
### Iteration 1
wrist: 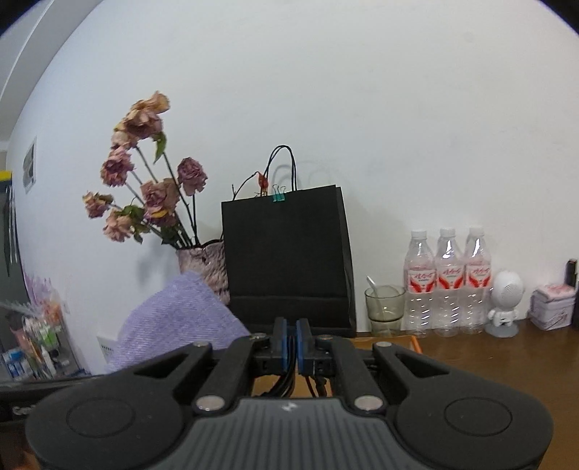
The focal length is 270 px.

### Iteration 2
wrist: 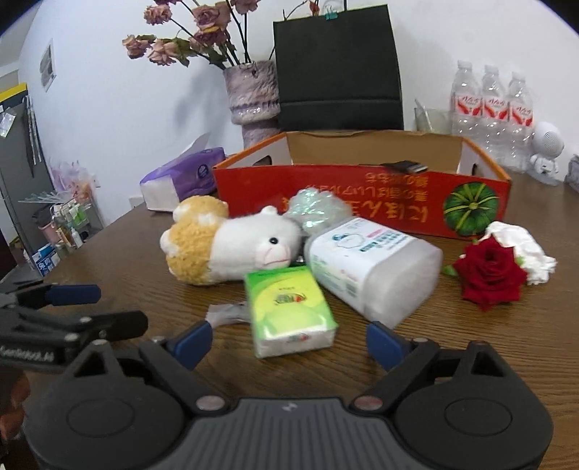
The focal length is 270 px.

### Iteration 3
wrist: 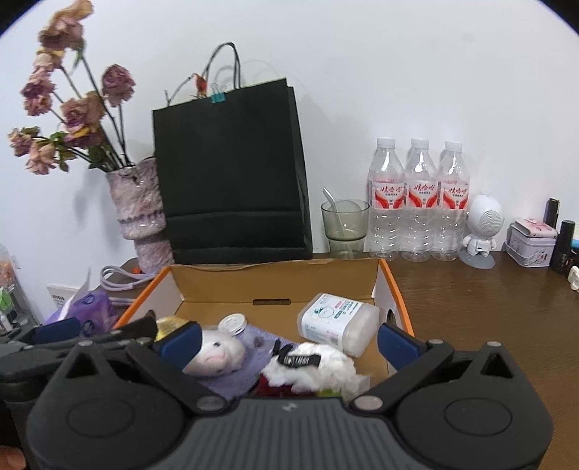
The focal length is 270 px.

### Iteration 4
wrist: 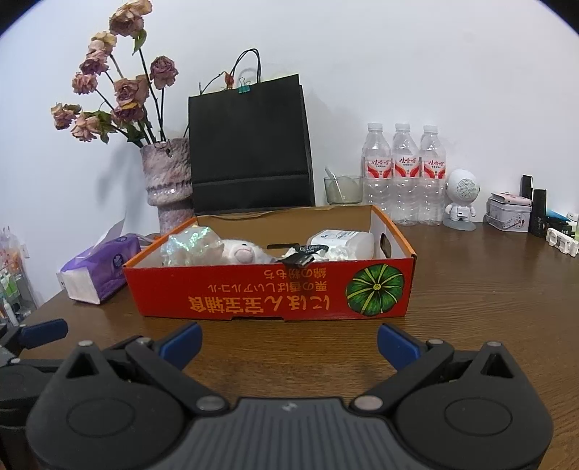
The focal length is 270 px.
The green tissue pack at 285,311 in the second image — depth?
6.5 inches
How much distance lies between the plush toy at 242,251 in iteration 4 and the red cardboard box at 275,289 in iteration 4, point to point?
2.9 inches
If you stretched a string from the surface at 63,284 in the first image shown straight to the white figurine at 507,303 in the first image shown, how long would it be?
74.0 inches
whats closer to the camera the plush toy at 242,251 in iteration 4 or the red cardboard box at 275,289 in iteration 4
The red cardboard box
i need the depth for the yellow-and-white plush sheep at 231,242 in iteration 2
8.2 inches
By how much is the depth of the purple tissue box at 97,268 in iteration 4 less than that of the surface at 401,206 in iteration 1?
7.2 inches
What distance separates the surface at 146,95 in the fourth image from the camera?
16.2 inches
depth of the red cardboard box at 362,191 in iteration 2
9.7 inches
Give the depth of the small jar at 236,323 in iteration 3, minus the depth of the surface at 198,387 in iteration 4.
11.2 inches
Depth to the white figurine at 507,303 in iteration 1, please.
16.2 inches
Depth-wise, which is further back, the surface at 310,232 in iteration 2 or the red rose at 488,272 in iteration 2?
The surface at 310,232 in iteration 2
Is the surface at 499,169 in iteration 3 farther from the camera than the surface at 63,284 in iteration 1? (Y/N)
N
